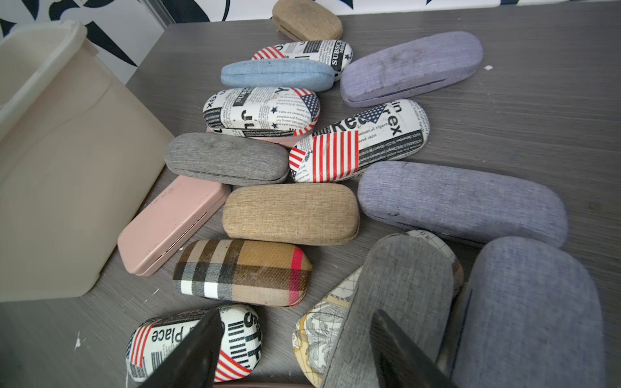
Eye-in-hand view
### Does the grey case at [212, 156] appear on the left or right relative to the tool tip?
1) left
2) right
1

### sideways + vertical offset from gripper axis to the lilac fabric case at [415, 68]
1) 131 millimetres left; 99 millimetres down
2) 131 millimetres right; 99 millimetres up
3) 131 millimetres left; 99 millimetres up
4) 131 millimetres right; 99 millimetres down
2

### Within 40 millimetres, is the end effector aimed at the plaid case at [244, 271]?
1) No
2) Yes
1

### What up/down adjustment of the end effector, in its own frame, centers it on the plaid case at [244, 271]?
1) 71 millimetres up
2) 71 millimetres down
2

